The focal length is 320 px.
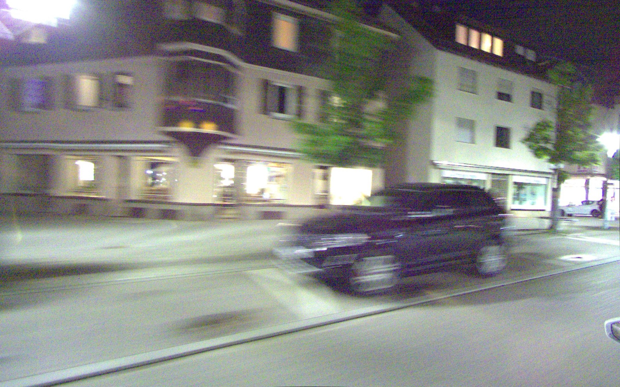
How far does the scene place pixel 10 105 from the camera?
50.4ft

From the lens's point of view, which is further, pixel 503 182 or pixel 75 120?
pixel 503 182

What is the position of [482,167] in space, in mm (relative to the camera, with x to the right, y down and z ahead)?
(10592, -1670, 19767)

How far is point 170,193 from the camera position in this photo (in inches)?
532

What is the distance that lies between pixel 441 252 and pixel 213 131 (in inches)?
392

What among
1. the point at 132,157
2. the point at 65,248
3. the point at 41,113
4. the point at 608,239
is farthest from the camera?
the point at 41,113

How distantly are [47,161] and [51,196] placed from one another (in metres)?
1.92

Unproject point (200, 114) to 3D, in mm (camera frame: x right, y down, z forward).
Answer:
(-4266, -2974, 12076)

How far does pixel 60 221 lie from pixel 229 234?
5782 millimetres

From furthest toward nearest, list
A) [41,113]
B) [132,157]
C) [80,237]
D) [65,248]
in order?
[41,113] > [132,157] > [80,237] > [65,248]

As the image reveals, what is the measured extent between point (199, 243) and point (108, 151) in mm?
9525

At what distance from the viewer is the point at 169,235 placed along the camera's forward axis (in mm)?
8210

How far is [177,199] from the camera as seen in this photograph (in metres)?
13.0

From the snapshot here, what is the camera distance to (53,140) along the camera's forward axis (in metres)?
14.2

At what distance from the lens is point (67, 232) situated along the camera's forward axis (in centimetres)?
808

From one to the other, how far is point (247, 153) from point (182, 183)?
9.53ft

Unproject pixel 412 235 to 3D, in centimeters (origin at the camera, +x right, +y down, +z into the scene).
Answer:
(156, 60, 495)

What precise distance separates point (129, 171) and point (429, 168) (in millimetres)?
15288

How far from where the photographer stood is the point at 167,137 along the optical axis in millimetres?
13033

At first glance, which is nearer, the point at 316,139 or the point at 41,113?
the point at 316,139

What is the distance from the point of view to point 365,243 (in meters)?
4.60

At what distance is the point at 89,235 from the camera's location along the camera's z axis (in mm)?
7875

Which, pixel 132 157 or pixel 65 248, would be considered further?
pixel 132 157
